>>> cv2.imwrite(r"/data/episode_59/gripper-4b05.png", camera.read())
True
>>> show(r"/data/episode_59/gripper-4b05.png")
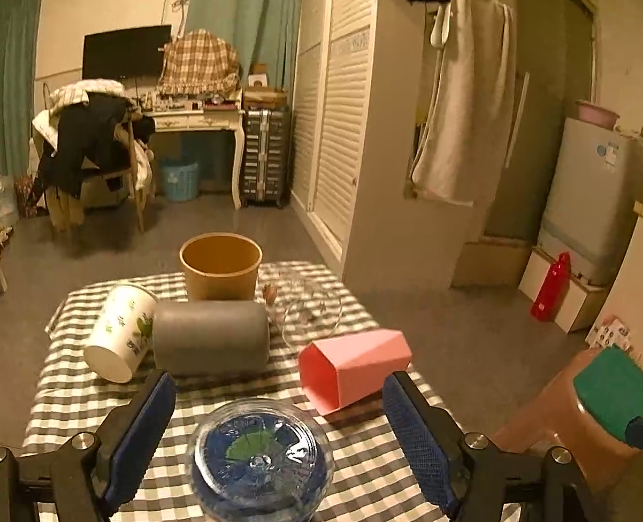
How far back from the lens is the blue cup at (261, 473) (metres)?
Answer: 0.12
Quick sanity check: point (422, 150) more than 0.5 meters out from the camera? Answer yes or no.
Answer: Yes
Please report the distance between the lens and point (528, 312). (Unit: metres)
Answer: 1.53
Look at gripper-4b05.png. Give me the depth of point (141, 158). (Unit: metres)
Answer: 1.57
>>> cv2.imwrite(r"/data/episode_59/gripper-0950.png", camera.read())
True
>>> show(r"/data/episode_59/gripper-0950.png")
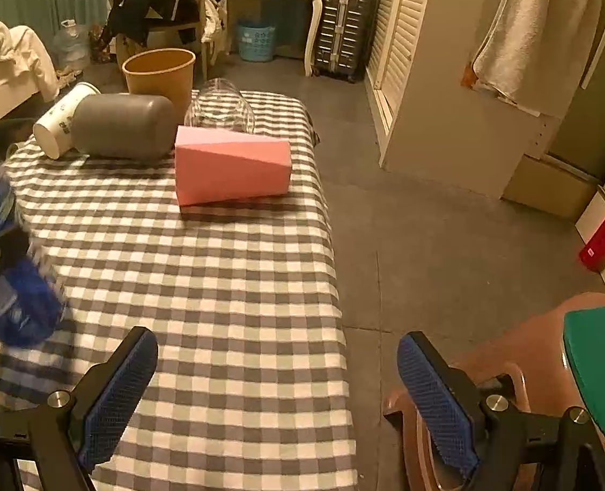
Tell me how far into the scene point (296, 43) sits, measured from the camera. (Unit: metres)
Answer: 2.24
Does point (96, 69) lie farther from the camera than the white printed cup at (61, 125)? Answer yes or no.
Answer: Yes
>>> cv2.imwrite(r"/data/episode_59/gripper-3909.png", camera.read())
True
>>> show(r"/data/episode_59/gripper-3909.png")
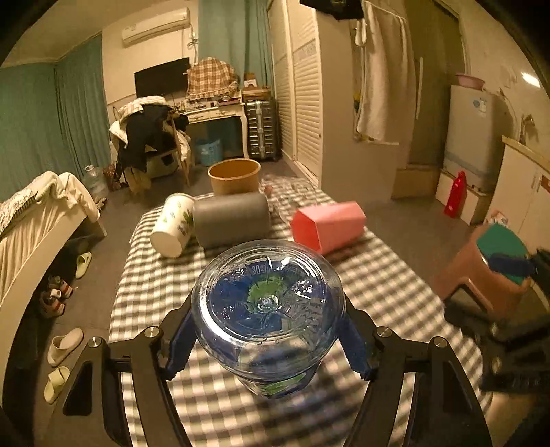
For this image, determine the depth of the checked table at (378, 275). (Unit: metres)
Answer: 0.24
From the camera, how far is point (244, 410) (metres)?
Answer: 0.13
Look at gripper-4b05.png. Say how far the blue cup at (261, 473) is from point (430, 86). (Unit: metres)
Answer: 1.36
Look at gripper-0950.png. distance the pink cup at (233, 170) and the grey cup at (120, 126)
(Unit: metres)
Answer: 0.13
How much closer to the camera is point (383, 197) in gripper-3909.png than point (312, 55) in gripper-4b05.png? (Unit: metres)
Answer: 0.50
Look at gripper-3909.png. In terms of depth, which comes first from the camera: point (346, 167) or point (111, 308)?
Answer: point (111, 308)
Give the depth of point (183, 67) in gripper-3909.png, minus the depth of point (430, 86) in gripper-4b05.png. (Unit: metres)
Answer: 0.66
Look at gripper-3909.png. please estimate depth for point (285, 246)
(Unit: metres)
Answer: 0.11
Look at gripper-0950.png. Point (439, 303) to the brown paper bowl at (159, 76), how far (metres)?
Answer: 0.90
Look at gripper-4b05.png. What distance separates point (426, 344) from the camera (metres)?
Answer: 1.21
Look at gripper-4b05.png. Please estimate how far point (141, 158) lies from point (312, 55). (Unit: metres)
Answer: 1.29
